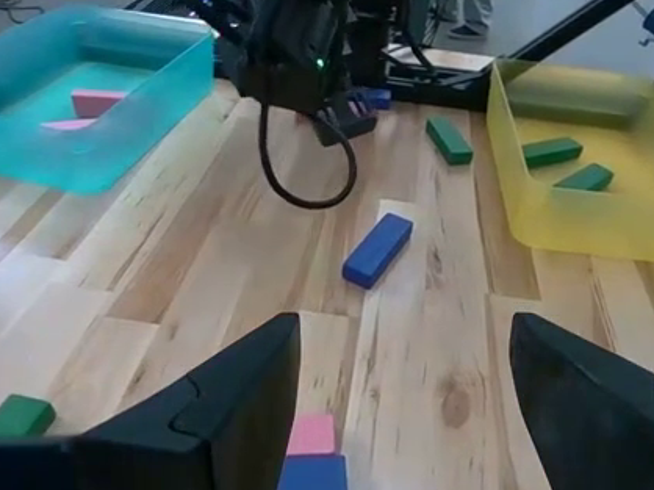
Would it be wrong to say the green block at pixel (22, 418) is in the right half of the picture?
yes

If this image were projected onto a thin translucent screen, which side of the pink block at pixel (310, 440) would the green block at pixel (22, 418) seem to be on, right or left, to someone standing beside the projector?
left

